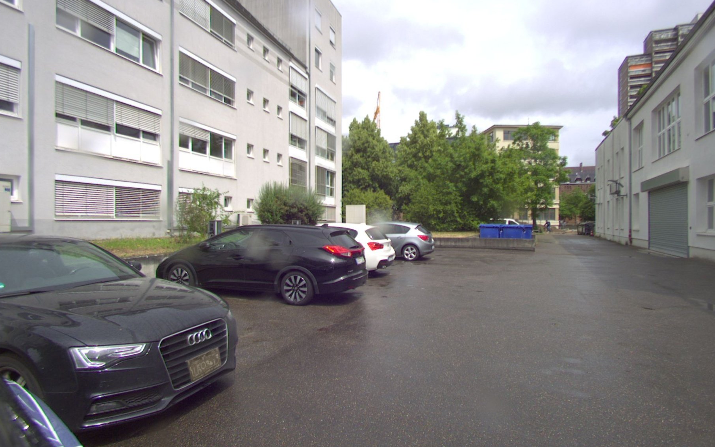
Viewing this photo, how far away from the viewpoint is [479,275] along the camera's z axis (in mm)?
11301

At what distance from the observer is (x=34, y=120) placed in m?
11.7

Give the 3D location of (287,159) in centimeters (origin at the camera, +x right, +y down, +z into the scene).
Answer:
(-478, -425, 2666)

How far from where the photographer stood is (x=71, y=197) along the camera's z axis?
12.8 meters

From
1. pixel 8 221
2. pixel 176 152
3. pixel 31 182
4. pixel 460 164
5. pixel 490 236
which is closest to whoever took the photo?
pixel 8 221

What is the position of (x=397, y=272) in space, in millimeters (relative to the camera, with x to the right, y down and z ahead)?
(1192, 1433, 11889)

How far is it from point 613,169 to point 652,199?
36.8 ft

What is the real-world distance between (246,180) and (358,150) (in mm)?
24441

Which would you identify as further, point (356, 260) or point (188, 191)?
point (188, 191)

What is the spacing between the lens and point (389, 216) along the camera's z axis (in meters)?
31.5

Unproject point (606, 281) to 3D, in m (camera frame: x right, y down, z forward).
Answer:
(6.15, 1.40, 9.77)

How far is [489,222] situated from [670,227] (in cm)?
1123

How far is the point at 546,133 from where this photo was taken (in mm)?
53665

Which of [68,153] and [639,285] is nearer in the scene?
[639,285]

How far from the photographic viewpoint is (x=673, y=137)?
2225 cm

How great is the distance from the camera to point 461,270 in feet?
41.8

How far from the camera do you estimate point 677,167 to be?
17.8 m

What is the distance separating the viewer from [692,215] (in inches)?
640

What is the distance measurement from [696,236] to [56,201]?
23.4m

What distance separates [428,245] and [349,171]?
30.8m

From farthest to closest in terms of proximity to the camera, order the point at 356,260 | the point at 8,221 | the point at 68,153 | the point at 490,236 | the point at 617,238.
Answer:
the point at 617,238
the point at 490,236
the point at 68,153
the point at 8,221
the point at 356,260

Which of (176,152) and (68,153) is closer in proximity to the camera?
(68,153)

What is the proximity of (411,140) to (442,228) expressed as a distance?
2106 centimetres
